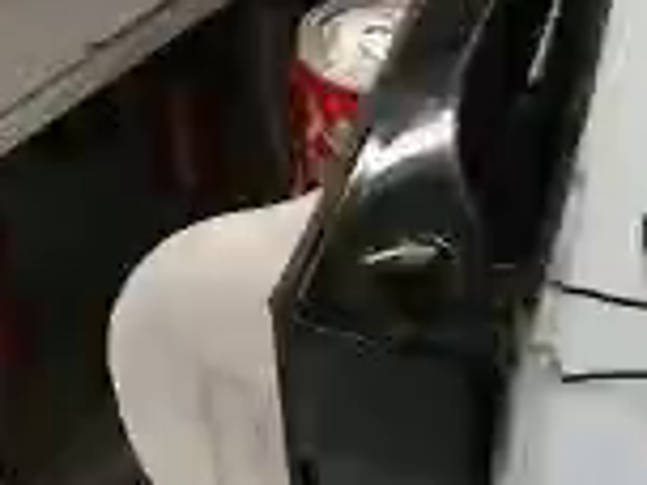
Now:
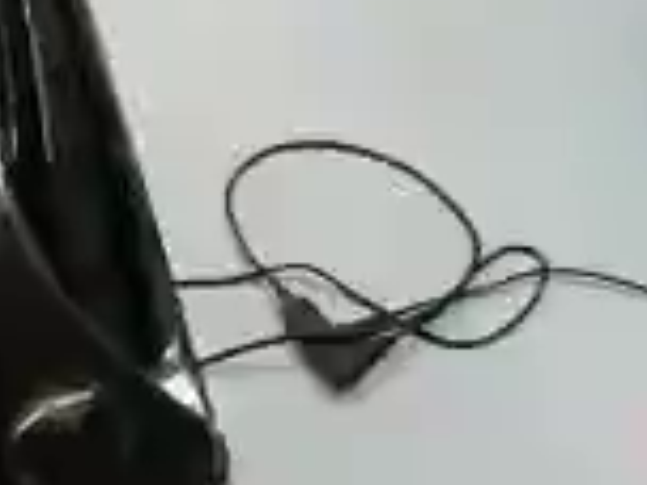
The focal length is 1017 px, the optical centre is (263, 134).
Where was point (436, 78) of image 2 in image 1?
out of view
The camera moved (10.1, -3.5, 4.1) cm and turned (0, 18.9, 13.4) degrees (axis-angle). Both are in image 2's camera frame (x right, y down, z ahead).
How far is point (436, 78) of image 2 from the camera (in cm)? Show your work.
In image 1: out of view, so can't triangulate
Depth by eye ~ 143.9 cm
